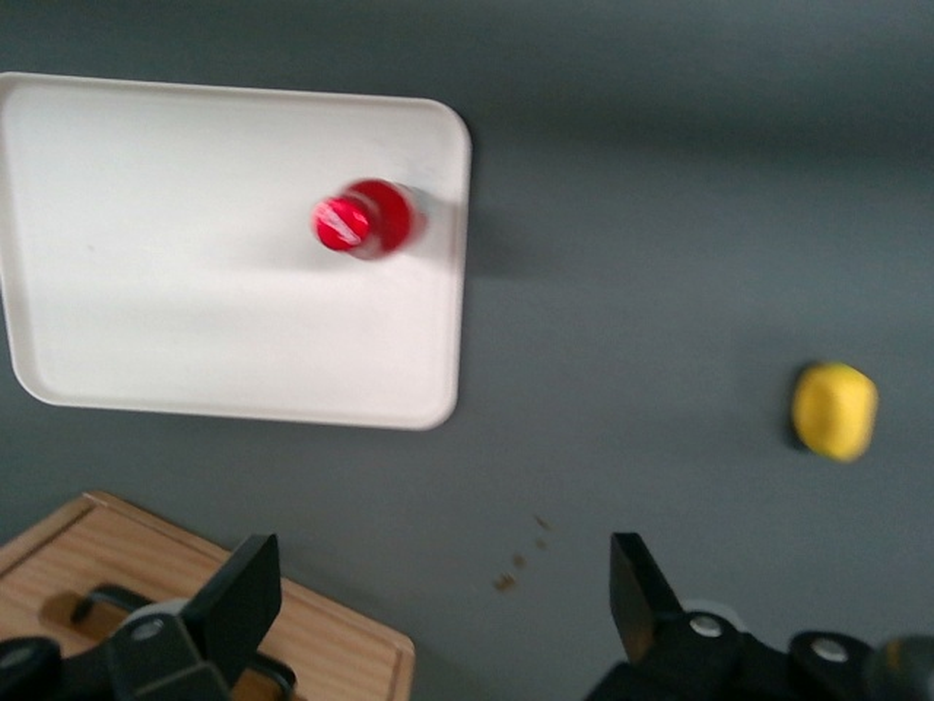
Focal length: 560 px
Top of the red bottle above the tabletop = 18 cm
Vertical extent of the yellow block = 5 cm
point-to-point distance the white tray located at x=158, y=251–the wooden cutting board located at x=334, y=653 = 38 cm
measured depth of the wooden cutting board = 49 cm
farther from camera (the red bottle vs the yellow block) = The yellow block
